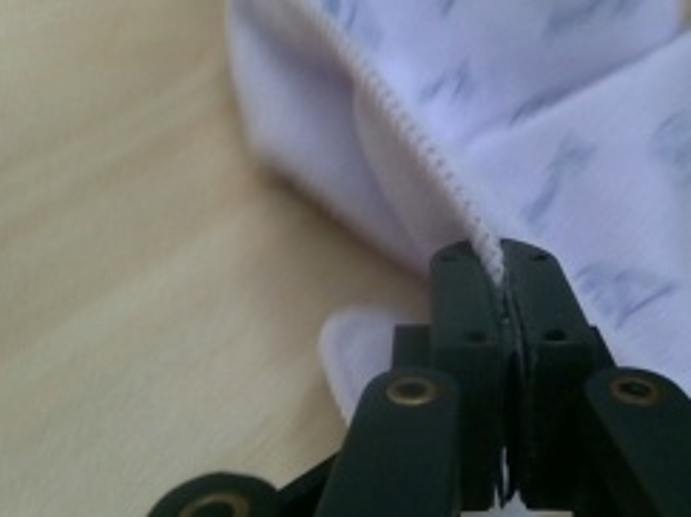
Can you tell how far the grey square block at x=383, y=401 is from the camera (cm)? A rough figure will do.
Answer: grey square block not found
